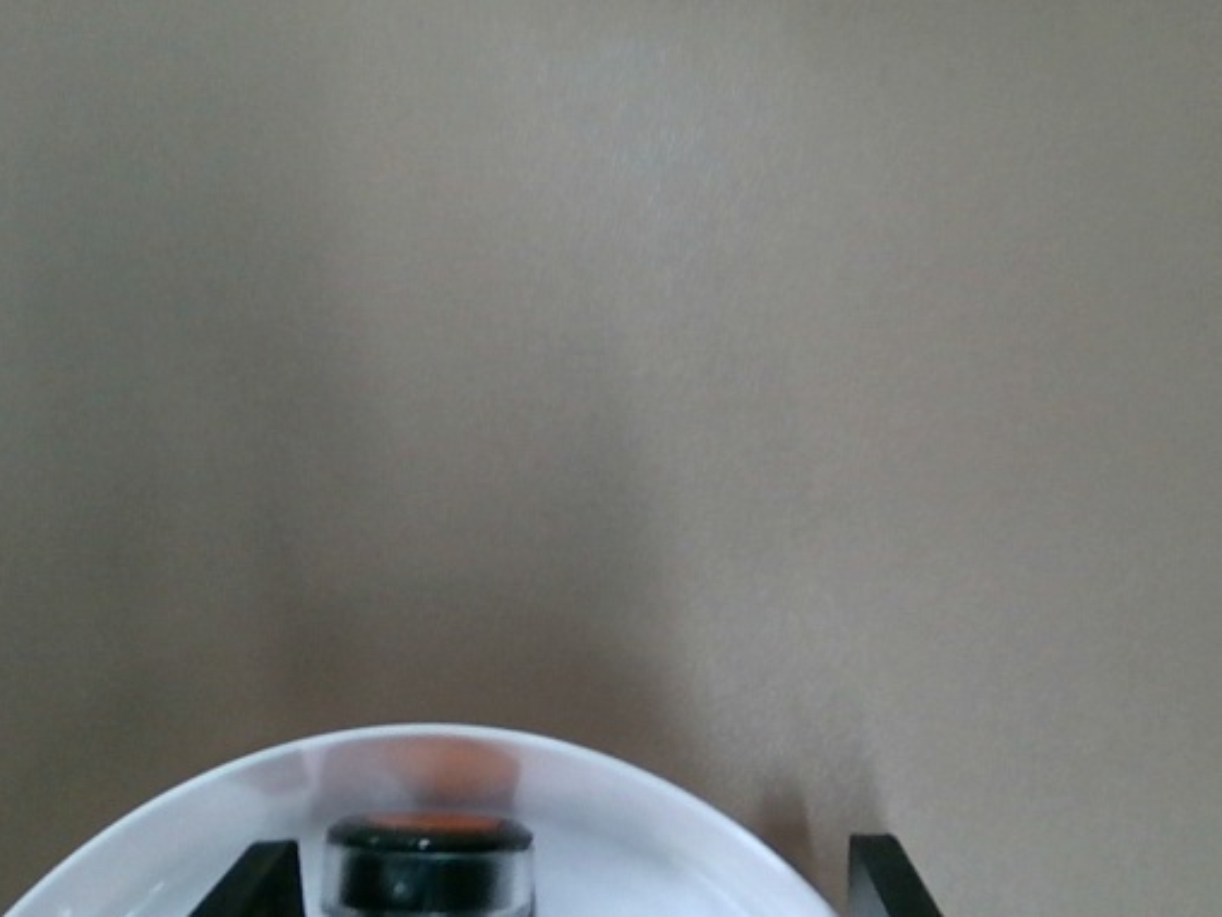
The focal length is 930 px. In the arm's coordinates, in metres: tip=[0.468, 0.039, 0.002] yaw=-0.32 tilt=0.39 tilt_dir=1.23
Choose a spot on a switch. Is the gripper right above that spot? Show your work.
Switch: pixel (428, 910)
Where the gripper would land: (573, 870)
Offset right in the image: about -0.022 m
Offset up in the image: about -0.004 m
Image right, in the arm's axes = (cos(yaw), sin(yaw)) = (cos(-0.32), sin(-0.32)) = (0.949, -0.315)
Image up, in the arm's axes = (-sin(yaw), cos(yaw)) = (0.315, 0.949)
Move = offset right * image right + offset up * image up = -0.022 * (0.949, -0.315) + (-0.004) * (0.315, 0.949) = (-0.022, 0.003) m
Target = tip + move = (0.468, 0.039) + (-0.022, 0.003) = (0.446, 0.042) m
Length of the move = sqrt((-0.022)^2 + 0.003^2) = 0.022 m
Lined up (within 0.02 m)? 0.022 >= 0.02, so no
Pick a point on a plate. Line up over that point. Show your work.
Plate: pixel (690, 910)
Where the gripper would land: (573, 870)
Offset right in the image: about 0.020 m
Offset up in the image: about -0.007 m
Image right, in the arm's axes = (cos(yaw), sin(yaw)) = (cos(-0.32), sin(-0.32)) = (0.949, -0.315)
Image up, in the arm's axes = (-sin(yaw), cos(yaw)) = (0.315, 0.949)
Move = offset right * image right + offset up * image up = 0.020 * (0.949, -0.315) + (-0.007) * (0.315, 0.949) = (0.017, -0.013) m
Target = tip + move = (0.468, 0.039) + (0.017, -0.013) = (0.485, 0.026) m
Length of the move = sqrt(0.017^2 + (-0.013)^2) = 0.021 m
Lined up to begin with (within 0.02 m)? 0.021 >= 0.02, so no
